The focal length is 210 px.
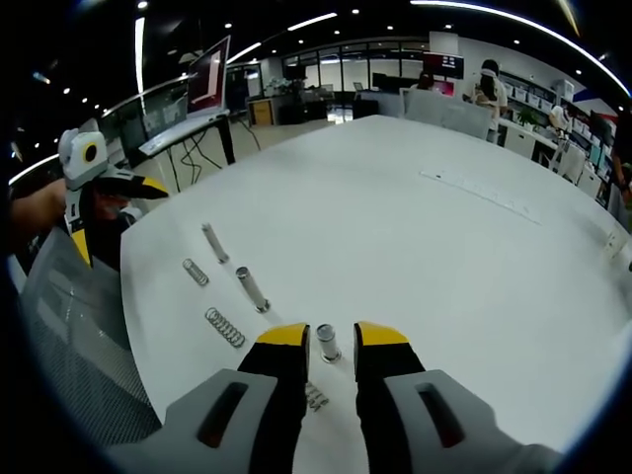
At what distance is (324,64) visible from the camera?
14.194ft

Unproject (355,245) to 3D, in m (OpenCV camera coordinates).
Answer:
(0.039, 0.014, 0.259)

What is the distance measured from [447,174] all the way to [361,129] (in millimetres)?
439

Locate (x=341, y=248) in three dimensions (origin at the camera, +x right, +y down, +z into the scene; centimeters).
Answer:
(2.1, 1.8, 25.6)

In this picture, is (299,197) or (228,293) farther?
(299,197)

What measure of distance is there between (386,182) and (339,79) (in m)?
5.75

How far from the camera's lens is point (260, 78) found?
443.6 centimetres

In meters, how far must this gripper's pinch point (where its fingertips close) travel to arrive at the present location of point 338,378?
0.06

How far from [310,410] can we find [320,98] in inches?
231.35

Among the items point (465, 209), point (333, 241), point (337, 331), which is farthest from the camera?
point (465, 209)

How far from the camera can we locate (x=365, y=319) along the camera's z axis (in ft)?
0.59

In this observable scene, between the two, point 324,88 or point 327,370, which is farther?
point 324,88

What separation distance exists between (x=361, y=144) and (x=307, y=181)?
272mm

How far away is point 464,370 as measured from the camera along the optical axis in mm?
123

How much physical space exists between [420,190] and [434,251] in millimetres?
158

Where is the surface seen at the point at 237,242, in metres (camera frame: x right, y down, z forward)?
(-0.123, 0.012, 0.282)

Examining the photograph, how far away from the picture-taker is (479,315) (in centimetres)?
16.0

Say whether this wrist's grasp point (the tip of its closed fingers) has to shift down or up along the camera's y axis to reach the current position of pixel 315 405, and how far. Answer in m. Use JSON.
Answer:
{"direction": "down", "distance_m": 0.073}

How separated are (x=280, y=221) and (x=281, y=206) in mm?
41

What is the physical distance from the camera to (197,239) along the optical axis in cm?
29.6

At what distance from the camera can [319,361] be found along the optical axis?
0.15 m

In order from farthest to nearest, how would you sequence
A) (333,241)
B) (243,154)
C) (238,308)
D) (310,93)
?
(310,93), (243,154), (333,241), (238,308)

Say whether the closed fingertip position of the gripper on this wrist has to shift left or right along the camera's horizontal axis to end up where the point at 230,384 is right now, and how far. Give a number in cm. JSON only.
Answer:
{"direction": "left", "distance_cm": 3.6}

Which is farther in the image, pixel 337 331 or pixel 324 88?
pixel 324 88

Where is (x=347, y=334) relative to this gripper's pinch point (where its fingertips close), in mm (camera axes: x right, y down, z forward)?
(17, 28, 46)

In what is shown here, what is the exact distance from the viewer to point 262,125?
15.428 feet

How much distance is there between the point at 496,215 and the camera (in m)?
0.28
